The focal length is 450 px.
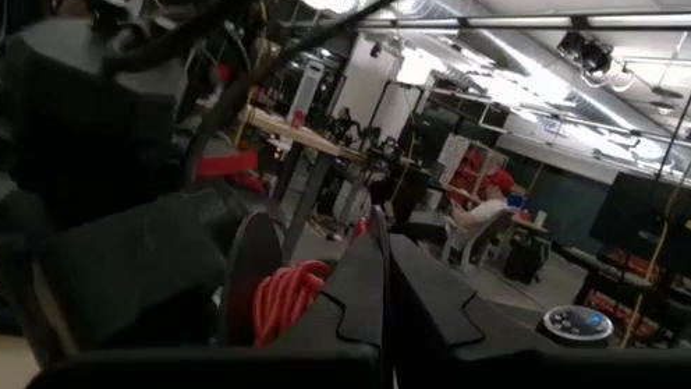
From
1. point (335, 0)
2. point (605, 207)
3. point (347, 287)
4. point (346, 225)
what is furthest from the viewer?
point (335, 0)

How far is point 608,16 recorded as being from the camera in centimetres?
269.1

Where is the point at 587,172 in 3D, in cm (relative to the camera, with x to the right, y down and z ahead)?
(264.7, -24.6, 495.7)

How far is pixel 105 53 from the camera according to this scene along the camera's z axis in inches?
6.79

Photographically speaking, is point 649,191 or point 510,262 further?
point 510,262

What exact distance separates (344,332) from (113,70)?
0.150 m

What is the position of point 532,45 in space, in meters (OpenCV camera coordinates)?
(2.066, -1.646, 4.935)

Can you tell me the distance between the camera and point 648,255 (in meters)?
2.254

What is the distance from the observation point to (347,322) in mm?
65

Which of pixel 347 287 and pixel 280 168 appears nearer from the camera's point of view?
pixel 347 287

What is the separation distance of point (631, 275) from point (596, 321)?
1664 mm

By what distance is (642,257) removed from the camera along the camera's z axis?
227.7 centimetres

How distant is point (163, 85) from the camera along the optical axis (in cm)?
17.6

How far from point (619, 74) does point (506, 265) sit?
234.0cm

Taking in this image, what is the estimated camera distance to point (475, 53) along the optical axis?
5.293 metres

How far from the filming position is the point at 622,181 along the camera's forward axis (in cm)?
253.7

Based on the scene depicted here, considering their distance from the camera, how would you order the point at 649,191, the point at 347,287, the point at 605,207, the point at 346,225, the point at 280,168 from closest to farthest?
the point at 347,287 → the point at 649,191 → the point at 605,207 → the point at 280,168 → the point at 346,225

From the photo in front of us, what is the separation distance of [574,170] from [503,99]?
1116 mm

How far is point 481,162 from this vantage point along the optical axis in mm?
4831

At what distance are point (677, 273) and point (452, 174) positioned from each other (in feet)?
9.141

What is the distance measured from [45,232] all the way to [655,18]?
10.097 feet

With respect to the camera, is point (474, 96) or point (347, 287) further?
point (474, 96)

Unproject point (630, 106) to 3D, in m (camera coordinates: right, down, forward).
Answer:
(2.983, -0.921, 4.706)
